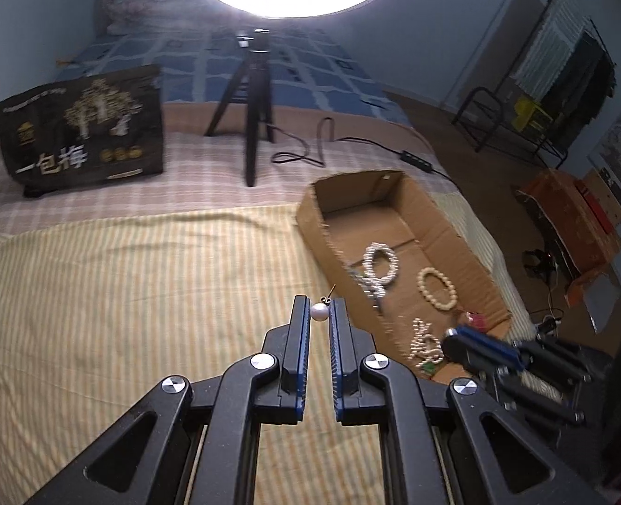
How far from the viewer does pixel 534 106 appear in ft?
4.640

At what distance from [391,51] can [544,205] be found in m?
1.348

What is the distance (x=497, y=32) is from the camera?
1.288m

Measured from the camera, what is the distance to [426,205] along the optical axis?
369 millimetres

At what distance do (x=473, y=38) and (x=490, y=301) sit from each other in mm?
2076

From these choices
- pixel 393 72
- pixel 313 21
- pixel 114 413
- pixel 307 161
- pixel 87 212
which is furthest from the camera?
pixel 393 72

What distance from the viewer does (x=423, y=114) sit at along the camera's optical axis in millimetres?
1665

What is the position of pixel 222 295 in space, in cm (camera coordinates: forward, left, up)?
(27.6, 8.8, -4.4)

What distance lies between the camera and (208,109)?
447mm

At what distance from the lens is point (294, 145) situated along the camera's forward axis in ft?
1.481

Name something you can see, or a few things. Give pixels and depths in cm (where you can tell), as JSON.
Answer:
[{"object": "cardboard box", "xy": [414, 237], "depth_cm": 39.4}, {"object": "striped bedspread", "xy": [106, 302], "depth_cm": 23.0}, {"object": "pearl earring", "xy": [319, 312]}]

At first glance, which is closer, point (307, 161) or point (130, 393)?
point (130, 393)

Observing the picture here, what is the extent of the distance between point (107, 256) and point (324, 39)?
4.207 feet

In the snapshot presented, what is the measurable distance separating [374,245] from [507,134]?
102.13 inches

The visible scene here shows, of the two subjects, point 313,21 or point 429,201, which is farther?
point 313,21

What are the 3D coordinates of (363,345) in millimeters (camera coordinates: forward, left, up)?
(89, -17, -31)

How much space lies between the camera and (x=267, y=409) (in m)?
0.066

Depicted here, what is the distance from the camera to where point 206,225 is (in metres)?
0.312
